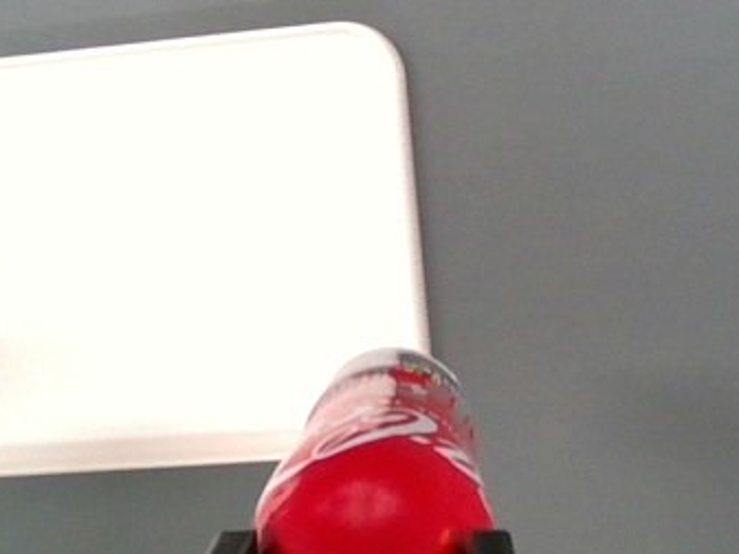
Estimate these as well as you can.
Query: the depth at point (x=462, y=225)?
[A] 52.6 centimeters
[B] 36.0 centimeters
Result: A
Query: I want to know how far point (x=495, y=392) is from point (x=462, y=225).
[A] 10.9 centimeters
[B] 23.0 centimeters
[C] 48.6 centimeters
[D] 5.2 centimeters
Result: A
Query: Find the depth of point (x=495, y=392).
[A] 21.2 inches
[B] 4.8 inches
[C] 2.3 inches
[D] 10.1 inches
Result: A
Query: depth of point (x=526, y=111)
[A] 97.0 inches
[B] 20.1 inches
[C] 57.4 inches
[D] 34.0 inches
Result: B
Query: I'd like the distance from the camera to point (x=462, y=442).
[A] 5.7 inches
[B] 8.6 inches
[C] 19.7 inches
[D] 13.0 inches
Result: B
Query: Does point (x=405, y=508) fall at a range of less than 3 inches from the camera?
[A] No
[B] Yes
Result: A
